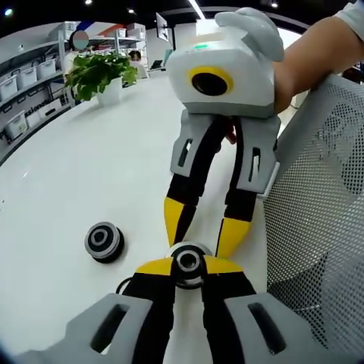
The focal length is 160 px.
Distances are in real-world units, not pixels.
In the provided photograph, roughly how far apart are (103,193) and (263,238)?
0.22 m

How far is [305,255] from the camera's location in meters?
0.11

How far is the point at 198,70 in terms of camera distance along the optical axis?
0.08 metres

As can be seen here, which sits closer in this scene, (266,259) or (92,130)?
(266,259)

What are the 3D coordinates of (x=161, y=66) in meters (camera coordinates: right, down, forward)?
(-0.299, -1.461, 1.645)

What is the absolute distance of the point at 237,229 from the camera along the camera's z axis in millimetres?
111

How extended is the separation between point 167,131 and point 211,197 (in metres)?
0.21

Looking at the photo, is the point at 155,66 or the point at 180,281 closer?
the point at 180,281

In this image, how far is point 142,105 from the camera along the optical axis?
54.5cm

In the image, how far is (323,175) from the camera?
0.13 metres

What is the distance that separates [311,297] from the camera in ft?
0.27

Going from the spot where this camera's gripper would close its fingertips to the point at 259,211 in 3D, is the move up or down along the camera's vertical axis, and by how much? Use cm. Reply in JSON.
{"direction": "up", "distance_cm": 2.5}

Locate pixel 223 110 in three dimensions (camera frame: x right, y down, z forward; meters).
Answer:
(0.031, -0.056, 0.113)

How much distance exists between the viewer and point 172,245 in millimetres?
139

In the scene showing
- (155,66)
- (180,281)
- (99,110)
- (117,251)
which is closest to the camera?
(180,281)

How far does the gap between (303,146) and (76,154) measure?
17.50 inches

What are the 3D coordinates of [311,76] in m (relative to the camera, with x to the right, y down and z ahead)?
(0.163, -0.141, 0.122)

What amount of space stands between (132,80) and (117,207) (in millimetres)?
637

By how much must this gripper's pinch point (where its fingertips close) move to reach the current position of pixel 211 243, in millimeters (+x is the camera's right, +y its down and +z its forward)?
(16, 1, 37)

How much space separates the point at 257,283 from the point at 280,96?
18.4cm

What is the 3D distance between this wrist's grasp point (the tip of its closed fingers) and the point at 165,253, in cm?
4.6

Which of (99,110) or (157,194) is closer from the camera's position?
(157,194)

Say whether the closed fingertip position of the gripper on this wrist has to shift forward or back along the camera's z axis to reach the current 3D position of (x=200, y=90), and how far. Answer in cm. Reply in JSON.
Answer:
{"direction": "back", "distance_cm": 2.2}

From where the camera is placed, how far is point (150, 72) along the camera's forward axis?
1.69 m

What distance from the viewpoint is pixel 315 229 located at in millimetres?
115

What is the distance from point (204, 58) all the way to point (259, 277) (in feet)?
0.57

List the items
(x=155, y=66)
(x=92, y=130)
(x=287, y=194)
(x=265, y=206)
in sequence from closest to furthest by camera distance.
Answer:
(x=287, y=194)
(x=265, y=206)
(x=92, y=130)
(x=155, y=66)
